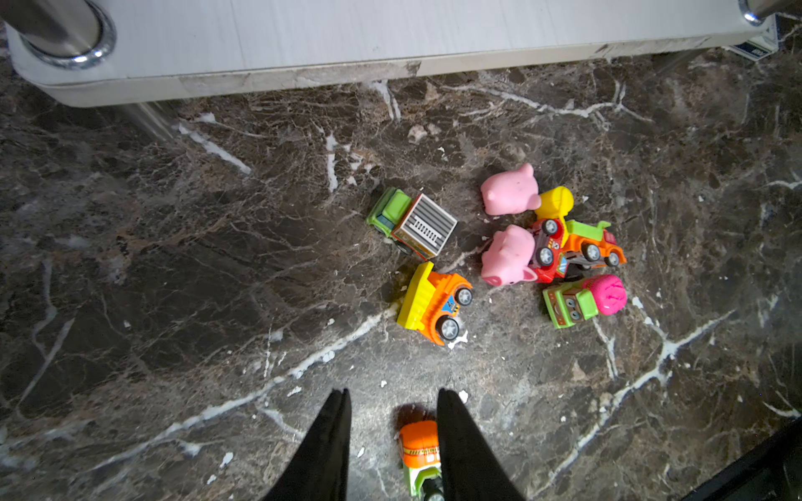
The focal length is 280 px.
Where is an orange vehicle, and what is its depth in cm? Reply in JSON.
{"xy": [438, 293], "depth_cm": 18.3}
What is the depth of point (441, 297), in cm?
18.2
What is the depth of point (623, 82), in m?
0.28
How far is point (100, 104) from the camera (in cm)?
12.7
